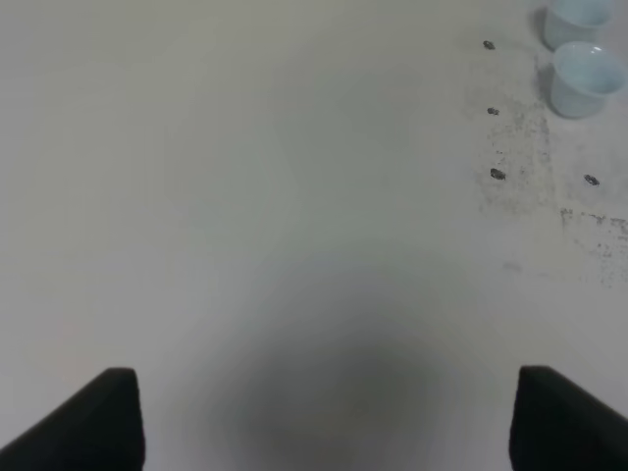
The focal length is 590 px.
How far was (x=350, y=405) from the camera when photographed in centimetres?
34.2

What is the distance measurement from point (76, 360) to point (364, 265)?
183mm

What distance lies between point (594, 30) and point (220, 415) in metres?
0.427

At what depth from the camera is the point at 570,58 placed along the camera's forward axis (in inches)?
19.13

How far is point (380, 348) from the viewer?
0.362 m

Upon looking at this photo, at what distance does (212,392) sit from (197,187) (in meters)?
0.145

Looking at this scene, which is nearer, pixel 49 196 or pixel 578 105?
pixel 49 196

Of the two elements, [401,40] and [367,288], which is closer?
[367,288]

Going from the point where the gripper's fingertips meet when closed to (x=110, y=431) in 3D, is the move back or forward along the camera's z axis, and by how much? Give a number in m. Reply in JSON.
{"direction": "back", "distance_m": 0.020}

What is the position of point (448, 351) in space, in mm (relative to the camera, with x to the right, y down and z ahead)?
(79, 69, 366)

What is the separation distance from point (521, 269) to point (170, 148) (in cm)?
26.0

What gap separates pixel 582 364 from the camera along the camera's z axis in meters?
0.368

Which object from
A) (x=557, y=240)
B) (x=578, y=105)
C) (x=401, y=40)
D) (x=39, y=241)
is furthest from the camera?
(x=401, y=40)

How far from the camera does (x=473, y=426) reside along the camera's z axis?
343 mm

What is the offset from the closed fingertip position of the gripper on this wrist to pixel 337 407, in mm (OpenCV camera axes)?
(7, 66, 218)

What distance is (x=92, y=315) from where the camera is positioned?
35.6 cm

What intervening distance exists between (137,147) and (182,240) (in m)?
0.086

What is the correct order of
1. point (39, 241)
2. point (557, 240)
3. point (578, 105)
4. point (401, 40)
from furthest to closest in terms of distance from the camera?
point (401, 40) > point (578, 105) > point (557, 240) > point (39, 241)

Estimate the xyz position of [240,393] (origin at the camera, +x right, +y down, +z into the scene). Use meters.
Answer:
(-0.045, 0.088, 0.340)

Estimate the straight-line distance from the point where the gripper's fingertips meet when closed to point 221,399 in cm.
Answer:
22.9

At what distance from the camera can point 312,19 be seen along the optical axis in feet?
1.699

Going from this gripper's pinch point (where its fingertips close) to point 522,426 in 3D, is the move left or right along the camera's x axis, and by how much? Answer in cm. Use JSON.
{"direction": "right", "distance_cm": 3.7}

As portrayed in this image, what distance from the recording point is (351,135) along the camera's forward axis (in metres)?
0.454

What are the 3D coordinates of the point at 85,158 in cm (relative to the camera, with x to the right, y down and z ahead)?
(-16.3, -5.6, 41.7)

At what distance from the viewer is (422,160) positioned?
44.8 centimetres

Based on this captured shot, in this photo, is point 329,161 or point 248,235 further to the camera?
point 329,161

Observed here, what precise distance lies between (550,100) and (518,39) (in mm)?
74
